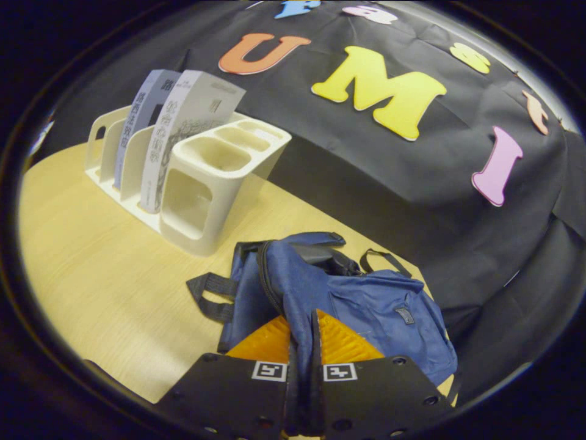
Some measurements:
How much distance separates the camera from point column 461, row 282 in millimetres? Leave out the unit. 529
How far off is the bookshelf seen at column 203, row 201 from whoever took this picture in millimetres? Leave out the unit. 241
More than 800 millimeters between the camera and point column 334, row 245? No.
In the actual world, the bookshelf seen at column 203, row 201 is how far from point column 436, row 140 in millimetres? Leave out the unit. 610
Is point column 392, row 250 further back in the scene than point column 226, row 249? Yes.
